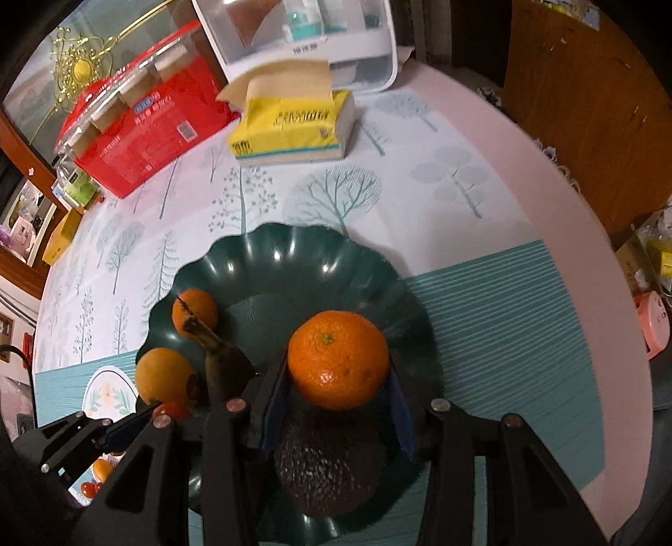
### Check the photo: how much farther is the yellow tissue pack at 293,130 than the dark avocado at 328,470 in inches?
5.0 inches

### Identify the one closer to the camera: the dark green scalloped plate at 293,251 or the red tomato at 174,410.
The red tomato

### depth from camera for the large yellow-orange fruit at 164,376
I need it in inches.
5.5 inches

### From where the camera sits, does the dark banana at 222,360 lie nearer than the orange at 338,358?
No

